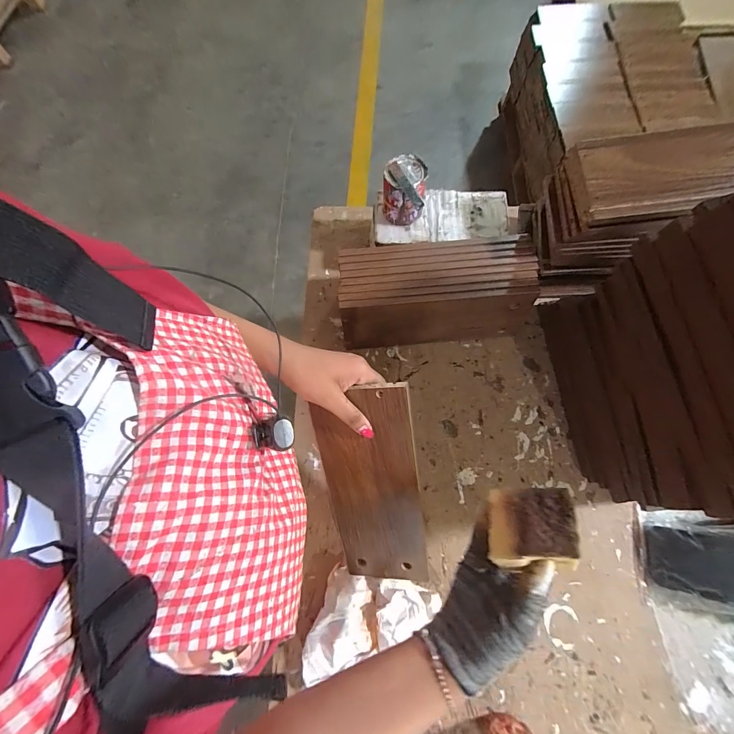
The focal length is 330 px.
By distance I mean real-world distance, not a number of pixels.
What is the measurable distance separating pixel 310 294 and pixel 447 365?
0.938 feet

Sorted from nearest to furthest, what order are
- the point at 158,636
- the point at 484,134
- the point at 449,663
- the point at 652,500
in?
the point at 158,636 → the point at 449,663 → the point at 652,500 → the point at 484,134

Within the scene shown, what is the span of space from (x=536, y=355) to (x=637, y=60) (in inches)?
69.67

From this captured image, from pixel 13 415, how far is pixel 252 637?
6.98 inches

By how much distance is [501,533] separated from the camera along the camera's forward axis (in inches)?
11.38

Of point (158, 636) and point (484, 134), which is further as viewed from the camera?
point (484, 134)

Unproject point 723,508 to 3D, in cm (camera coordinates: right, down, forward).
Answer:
(35.7, 14.2, 33.0)

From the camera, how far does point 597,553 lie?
0.49 m

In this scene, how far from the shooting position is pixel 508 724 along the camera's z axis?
0.42 meters

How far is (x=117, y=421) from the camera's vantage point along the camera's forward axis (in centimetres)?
18.0

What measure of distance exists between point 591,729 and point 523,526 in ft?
1.33

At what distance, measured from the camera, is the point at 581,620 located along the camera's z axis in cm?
47.1

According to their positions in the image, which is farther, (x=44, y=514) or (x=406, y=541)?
(x=406, y=541)

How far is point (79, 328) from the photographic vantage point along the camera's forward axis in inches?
7.16

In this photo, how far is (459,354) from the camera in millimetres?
577

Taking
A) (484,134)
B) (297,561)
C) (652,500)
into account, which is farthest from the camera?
(484,134)

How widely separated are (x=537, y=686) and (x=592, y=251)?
2.018 ft

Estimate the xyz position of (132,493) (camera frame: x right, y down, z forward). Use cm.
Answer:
(-12.5, 6.7, 17.5)

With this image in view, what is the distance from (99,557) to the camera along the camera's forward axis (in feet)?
0.53

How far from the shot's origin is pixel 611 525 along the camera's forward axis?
0.50 meters

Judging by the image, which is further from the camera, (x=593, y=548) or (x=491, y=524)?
(x=593, y=548)

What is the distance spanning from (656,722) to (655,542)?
0.22 m

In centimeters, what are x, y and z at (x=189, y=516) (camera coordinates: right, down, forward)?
(-10.0, 8.4, 18.5)
